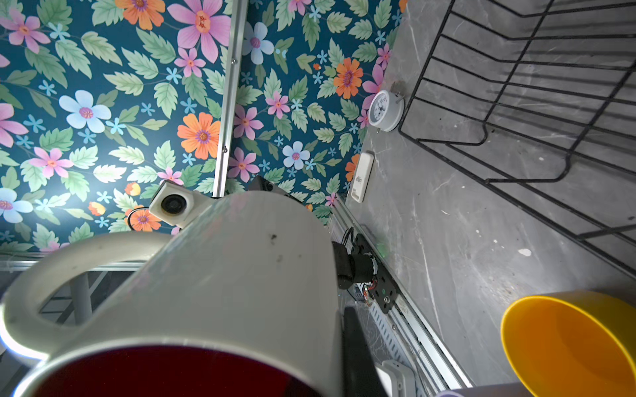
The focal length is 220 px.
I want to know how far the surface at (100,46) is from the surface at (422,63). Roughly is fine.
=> 71 cm
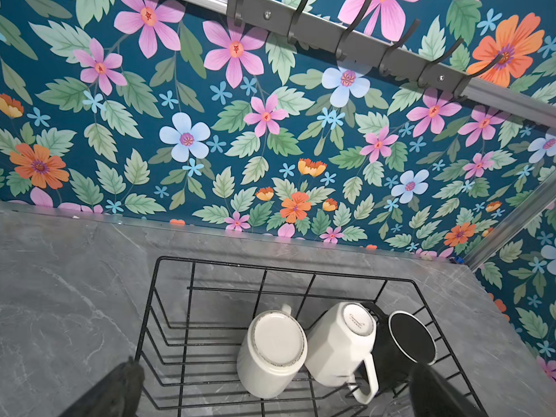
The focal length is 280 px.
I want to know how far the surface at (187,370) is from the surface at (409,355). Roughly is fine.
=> 32 cm
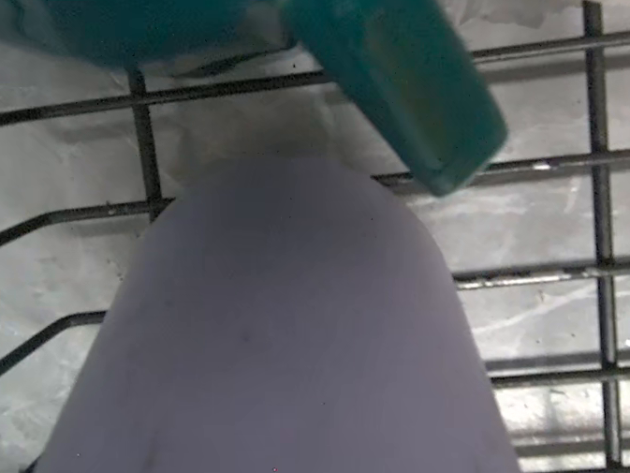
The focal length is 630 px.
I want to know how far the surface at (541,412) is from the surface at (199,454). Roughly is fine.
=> 15 cm
